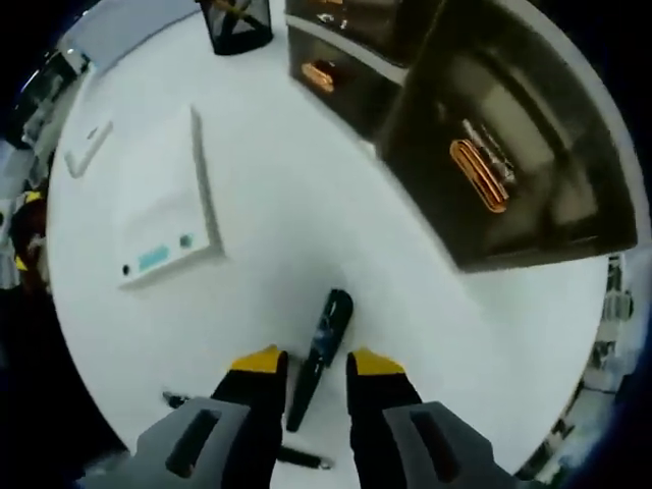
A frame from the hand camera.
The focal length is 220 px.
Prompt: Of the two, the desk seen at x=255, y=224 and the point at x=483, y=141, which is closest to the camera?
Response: the point at x=483, y=141

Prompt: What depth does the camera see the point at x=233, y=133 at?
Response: 14.1 centimetres

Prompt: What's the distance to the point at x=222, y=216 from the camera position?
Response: 13.3 centimetres

